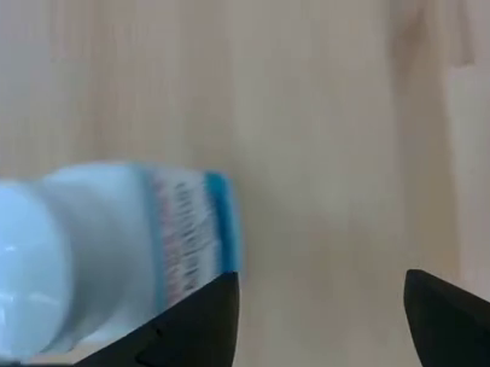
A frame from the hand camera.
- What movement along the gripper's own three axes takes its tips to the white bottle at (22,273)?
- 0.065 m left, 0.017 m up and 0.024 m back
